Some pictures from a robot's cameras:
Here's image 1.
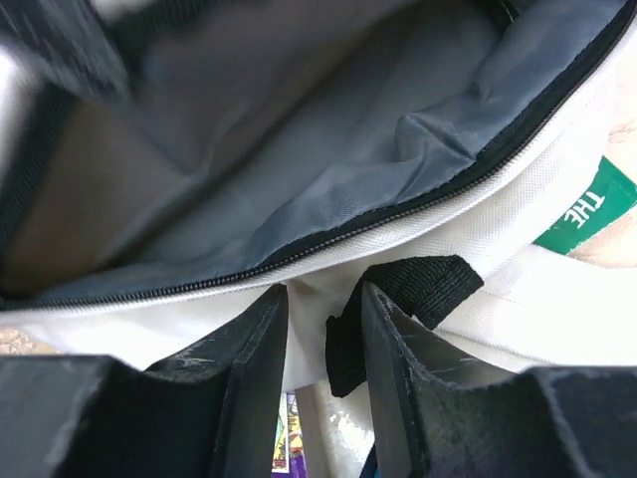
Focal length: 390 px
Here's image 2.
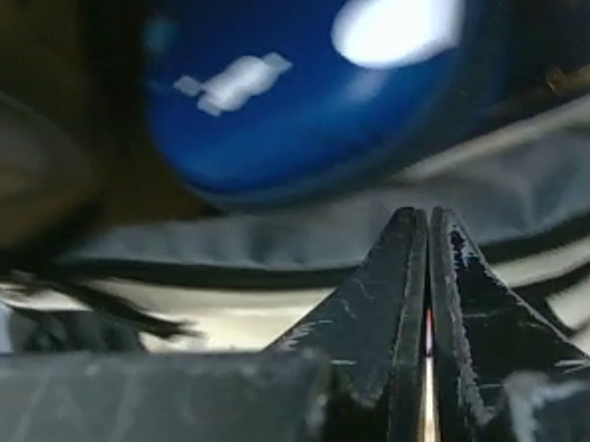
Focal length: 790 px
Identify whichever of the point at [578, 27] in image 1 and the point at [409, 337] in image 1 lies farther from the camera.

The point at [578, 27] in image 1

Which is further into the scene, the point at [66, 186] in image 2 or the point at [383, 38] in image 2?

The point at [66, 186] in image 2

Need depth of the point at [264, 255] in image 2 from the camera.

22.2 centimeters

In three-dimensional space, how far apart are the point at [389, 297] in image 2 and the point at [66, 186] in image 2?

16.1 centimeters

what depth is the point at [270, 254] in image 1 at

11.4 centimeters

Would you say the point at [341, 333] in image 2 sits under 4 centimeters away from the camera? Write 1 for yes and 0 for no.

0

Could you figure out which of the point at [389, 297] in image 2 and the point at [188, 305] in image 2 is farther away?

The point at [188, 305] in image 2

